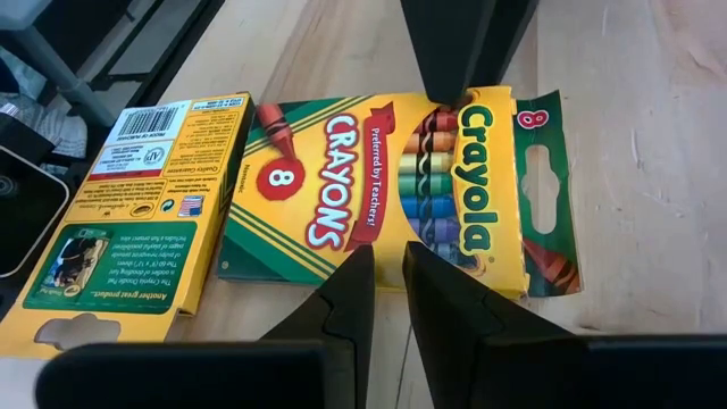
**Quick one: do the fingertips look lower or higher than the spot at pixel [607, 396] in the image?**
higher

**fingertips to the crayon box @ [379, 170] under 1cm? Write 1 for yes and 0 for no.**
0

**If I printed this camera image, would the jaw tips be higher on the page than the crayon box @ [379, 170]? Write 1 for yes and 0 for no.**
0

